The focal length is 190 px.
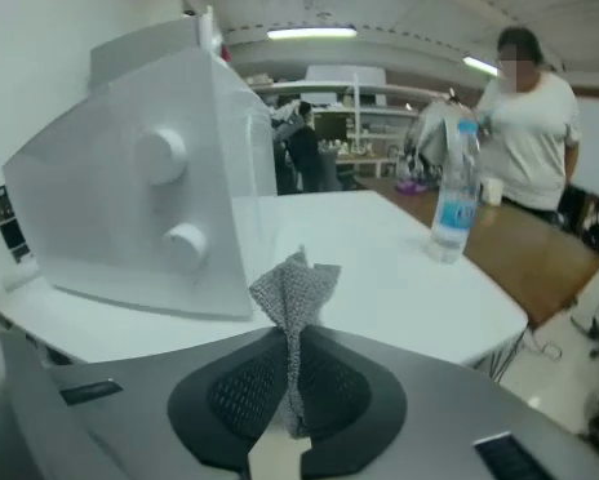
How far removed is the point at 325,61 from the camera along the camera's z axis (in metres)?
3.240

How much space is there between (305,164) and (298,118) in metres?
0.455

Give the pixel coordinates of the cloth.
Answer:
[296, 283]

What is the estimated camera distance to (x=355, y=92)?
303.9cm

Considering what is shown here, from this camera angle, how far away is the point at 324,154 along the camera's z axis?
5.541ft

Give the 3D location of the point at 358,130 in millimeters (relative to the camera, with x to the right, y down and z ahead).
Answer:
(1175, -2130, 3440)

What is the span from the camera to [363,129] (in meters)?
3.631

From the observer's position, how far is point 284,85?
9.319 feet

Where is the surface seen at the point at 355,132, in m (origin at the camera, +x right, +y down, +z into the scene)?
(1.130, -2.117, 3.473)

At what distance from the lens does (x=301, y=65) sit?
3.282 meters

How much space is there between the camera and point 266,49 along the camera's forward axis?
2.957 m

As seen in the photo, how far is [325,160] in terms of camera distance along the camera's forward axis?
173.2 centimetres
